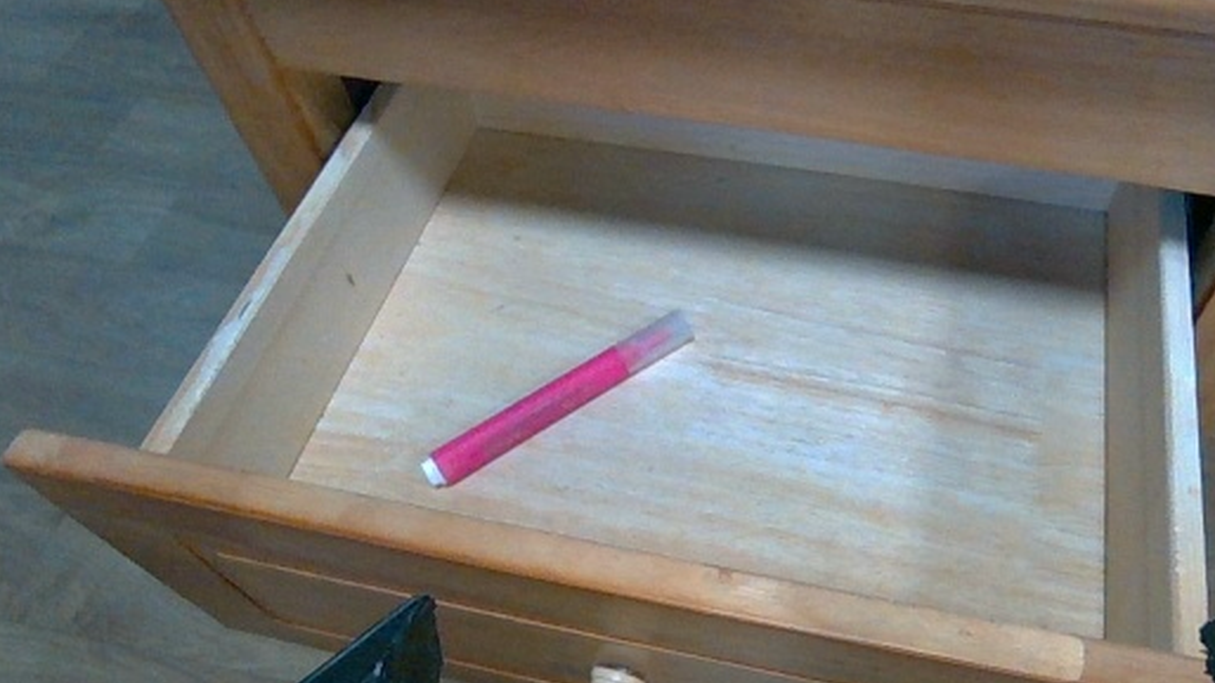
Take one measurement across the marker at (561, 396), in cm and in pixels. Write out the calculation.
True span ≈ 12.9 cm
Edge pixels: (426, 478), (685, 323)
Span in pixels = √((685 - 426)² + (478 - 323)²) = 302 px
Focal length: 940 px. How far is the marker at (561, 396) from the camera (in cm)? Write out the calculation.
Distance = focal length · true span / span in pixels = 940 · 12.9 / 302 = 40.2 cm
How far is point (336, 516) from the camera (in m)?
0.27
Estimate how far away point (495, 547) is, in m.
0.26
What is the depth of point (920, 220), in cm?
46.5
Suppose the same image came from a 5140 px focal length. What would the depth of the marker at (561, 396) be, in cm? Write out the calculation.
Distance = focal length · true span / span in pixels = 5140 · 12.9 / 302 = 219.6 cm
